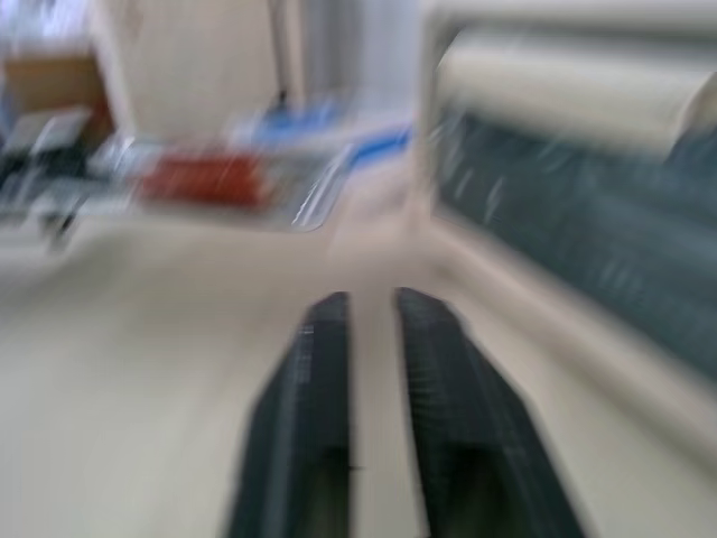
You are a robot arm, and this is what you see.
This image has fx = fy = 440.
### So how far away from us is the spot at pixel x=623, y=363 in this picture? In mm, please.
223 millimetres.

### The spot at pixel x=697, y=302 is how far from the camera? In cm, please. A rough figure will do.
19 centimetres.

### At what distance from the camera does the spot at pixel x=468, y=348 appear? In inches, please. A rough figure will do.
3 inches.

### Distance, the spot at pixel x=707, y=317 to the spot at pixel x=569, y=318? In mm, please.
63 millimetres.

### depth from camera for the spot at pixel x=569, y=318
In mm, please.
244 millimetres.

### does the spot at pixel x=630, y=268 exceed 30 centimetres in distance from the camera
No.

